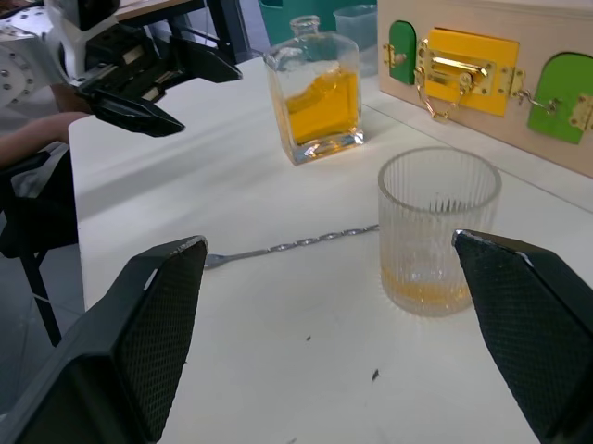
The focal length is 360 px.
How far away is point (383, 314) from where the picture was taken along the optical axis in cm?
25.8

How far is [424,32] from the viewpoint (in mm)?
405

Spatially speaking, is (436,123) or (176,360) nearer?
(176,360)

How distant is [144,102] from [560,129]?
1.171ft

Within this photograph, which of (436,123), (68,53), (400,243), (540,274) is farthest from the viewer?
(436,123)

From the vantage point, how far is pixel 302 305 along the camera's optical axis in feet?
0.900

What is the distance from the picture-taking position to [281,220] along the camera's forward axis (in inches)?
13.90

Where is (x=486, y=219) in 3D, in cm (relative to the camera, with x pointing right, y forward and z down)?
(10.8, 20.3, 0.0)

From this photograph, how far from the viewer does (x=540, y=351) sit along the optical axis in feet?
0.224

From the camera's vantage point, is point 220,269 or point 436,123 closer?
point 220,269

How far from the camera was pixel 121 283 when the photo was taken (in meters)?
0.069

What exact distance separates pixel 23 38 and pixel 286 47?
224mm

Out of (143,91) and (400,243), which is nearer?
(400,243)

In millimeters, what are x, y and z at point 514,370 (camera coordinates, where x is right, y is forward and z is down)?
(47, 76, 32)

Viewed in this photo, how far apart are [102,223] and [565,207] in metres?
0.446

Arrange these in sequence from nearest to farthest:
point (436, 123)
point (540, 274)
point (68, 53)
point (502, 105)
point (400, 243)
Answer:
point (540, 274), point (400, 243), point (68, 53), point (502, 105), point (436, 123)

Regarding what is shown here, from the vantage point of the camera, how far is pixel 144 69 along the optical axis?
12.12 inches

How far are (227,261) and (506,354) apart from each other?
0.265 meters

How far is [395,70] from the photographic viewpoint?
1.550 ft

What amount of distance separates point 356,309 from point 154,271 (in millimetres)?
215

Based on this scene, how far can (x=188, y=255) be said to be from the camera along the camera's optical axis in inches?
3.41

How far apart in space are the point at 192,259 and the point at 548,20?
351 mm

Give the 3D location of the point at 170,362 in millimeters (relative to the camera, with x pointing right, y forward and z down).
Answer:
(-26, 75, 30)
